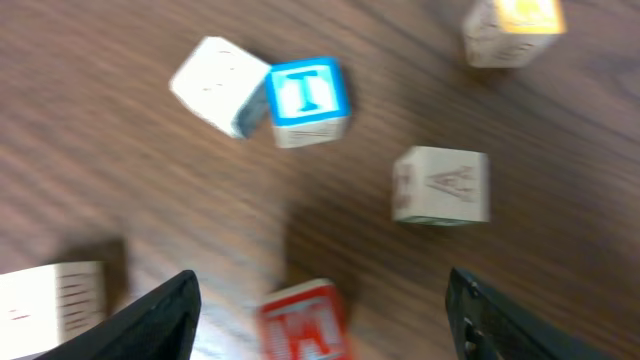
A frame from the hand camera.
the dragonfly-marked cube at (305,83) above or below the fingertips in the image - Above.
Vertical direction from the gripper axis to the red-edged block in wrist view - Down.
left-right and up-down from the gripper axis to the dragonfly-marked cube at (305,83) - 0.2 in to the left, 2.0 in up.
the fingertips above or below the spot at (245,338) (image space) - Above.
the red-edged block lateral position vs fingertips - 0.2 in to the left.
